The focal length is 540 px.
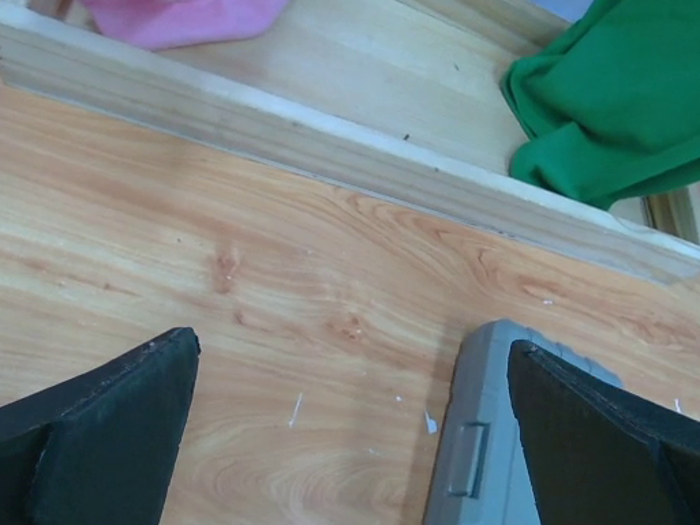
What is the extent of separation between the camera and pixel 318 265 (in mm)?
365

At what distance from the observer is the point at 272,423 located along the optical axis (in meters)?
0.309

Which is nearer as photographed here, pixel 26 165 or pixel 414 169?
pixel 26 165

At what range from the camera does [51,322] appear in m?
0.284

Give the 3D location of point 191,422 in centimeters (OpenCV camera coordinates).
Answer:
(-8.7, 8.8, 29.1)

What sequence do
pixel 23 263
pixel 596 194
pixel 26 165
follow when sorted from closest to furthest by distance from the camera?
pixel 23 263 → pixel 26 165 → pixel 596 194

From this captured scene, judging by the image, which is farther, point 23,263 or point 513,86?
point 513,86

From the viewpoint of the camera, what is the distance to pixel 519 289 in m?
0.430

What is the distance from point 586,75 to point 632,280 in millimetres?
191

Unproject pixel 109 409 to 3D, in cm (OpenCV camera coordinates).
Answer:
(-4.5, 2.7, 9.8)

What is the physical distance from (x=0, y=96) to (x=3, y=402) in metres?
0.185

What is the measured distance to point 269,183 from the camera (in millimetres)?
375

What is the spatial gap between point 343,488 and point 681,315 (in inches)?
15.18

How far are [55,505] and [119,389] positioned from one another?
2.5 cm

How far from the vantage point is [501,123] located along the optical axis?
1.632ft

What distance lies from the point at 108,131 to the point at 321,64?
17.7 centimetres

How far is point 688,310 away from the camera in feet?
1.678

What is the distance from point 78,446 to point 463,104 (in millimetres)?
460

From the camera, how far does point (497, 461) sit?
30.2 centimetres

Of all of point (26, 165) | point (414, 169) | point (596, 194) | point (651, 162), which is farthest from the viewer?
point (596, 194)

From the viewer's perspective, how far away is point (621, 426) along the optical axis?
8.6 cm

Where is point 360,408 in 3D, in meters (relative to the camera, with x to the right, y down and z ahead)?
(0.007, 0.093, 0.335)
